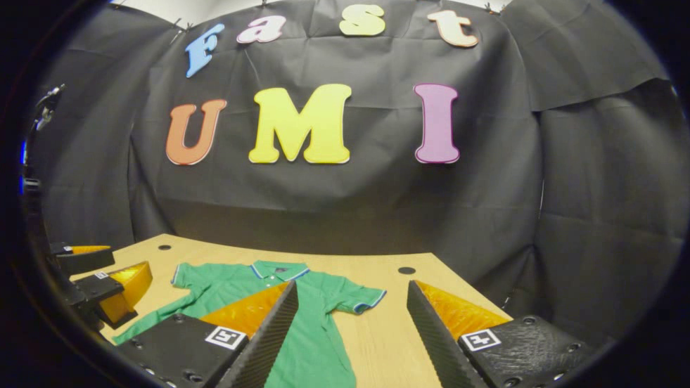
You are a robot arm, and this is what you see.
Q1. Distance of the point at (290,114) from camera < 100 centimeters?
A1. yes

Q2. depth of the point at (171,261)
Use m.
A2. around 0.551 meters

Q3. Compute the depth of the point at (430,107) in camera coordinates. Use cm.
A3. around 64.1 centimeters

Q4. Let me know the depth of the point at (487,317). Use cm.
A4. around 8.1 centimeters

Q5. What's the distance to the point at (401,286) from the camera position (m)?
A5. around 0.540 meters

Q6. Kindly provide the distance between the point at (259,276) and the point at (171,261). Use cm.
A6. around 34.0 centimeters

